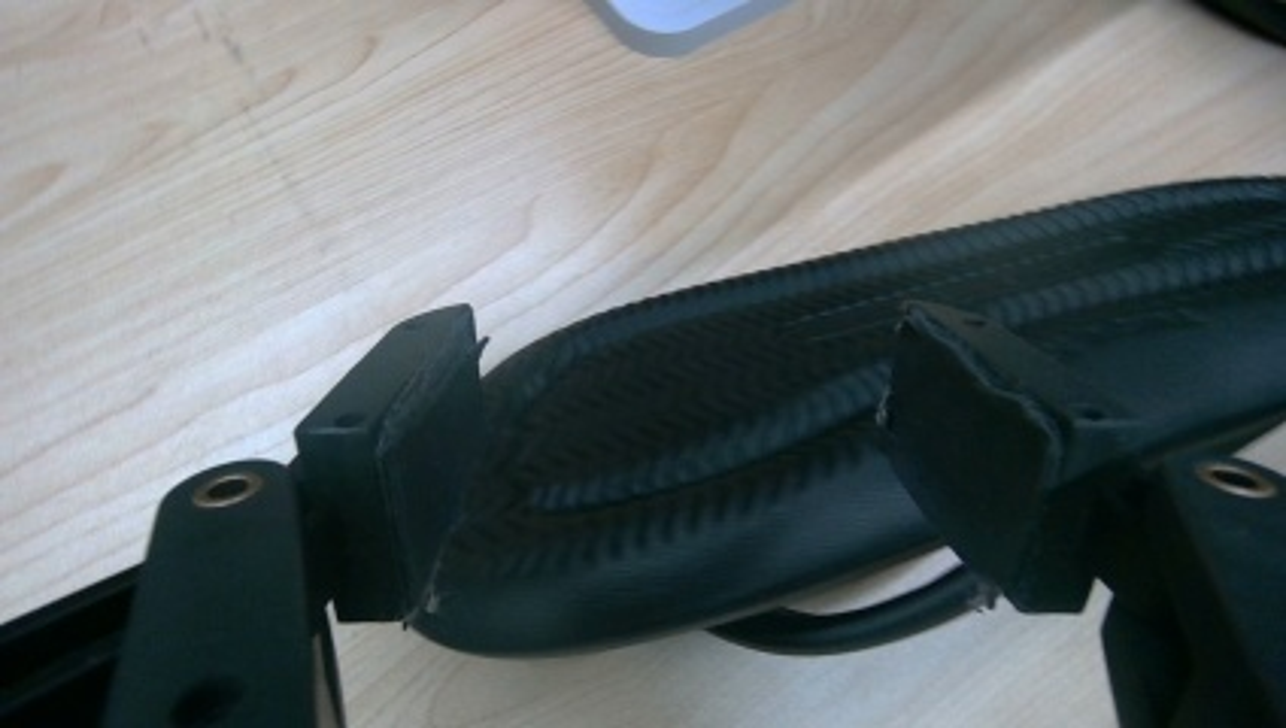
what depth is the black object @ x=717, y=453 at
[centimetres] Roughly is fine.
17
